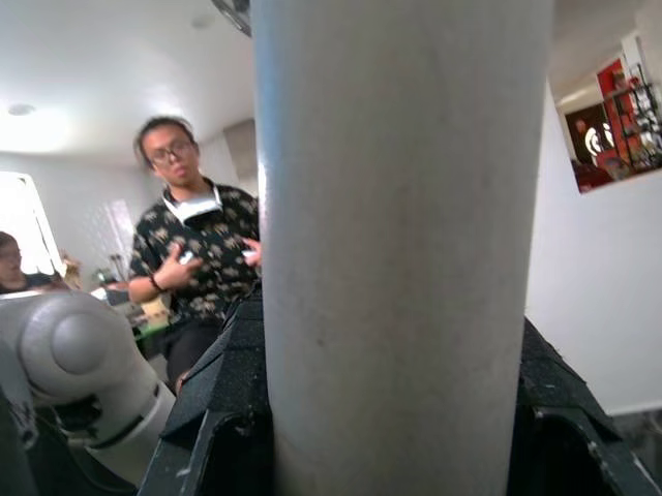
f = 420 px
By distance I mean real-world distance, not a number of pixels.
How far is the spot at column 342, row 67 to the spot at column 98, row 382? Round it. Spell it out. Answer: twenty-nine centimetres
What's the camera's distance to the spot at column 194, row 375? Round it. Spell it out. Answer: seven centimetres
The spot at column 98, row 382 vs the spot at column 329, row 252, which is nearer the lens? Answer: the spot at column 329, row 252
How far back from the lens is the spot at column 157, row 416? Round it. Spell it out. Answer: thirty centimetres
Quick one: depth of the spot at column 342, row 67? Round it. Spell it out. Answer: five centimetres
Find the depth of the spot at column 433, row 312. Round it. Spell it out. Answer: five centimetres
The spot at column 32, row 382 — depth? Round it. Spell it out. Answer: twenty-five centimetres
